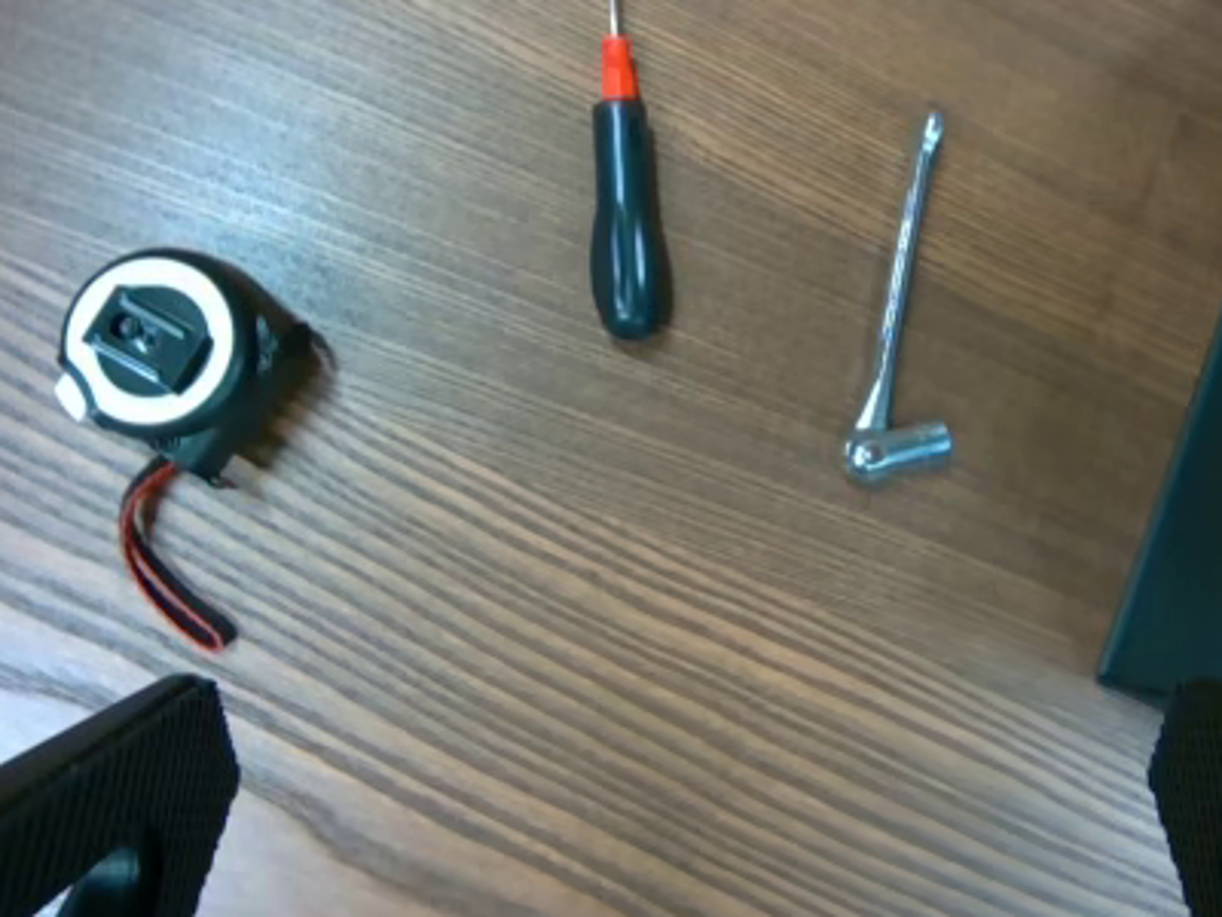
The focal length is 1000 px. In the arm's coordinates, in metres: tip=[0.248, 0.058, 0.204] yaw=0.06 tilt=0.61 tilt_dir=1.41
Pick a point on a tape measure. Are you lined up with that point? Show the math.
Tape measure: pixel (166, 356)
Spot straight below the gripper: (591, 571)
Error right in the image ≈ -0.116 m
Error up in the image ≈ 0.058 m
Image right, in the arm's axes = (cos(yaw), sin(yaw)) = (cos(0.06), sin(0.06)) = (0.998, 0.060)
Image up, in the arm's axes = (-sin(yaw), cos(yaw)) = (-0.060, 0.998)
Move = error right · image right + error up · image up = -0.116 · (0.998, 0.060) + 0.058 · (-0.060, 0.998) = (-0.119, 0.051) m
Goal = tip + move = (0.248, 0.058) + (-0.119, 0.051) = (0.129, 0.109) m
Distance to move = √((-0.119)² + 0.051²) = 0.129 m
Lined up (within 0.02 m)? 0.129 ≥ 0.02, so no
